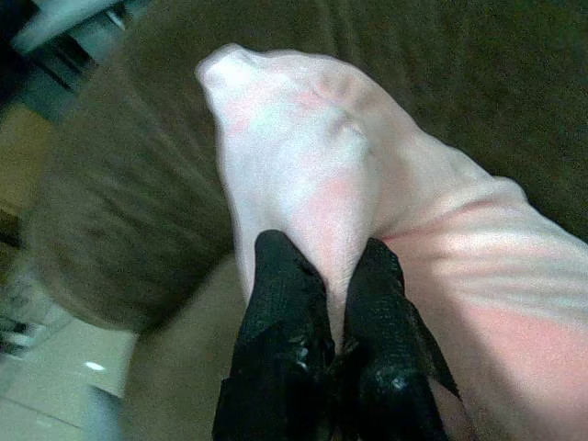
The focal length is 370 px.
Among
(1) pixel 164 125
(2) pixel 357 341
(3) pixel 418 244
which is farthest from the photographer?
(1) pixel 164 125

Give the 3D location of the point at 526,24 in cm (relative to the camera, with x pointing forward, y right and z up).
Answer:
(27.8, 17.3, 14.6)

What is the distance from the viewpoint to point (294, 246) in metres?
0.075

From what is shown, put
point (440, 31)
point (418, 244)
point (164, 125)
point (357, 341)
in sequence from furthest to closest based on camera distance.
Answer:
point (164, 125)
point (440, 31)
point (418, 244)
point (357, 341)

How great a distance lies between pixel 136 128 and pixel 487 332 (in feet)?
1.718

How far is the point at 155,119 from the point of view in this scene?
0.510m

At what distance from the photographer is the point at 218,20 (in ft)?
1.432

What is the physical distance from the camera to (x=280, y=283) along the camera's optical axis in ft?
0.217

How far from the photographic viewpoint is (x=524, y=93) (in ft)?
0.951

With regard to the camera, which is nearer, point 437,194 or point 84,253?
point 437,194

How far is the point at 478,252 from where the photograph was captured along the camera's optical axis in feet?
0.364

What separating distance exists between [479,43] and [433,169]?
0.768 feet

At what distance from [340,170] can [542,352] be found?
60 millimetres

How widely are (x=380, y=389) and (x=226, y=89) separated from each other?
16.6 cm

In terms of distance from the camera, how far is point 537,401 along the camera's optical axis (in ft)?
0.250

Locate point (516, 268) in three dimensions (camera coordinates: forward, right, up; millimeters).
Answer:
(104, 62, -14)

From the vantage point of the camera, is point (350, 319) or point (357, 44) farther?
point (357, 44)

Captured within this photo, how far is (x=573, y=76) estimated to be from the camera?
0.261 meters

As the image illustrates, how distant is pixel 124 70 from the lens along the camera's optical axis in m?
0.500

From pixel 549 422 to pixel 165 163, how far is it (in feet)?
1.742

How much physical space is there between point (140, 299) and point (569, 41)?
60.3 cm

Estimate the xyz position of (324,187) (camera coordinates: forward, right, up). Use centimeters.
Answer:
(8.1, 0.6, 0.7)

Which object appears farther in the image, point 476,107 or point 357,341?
point 476,107
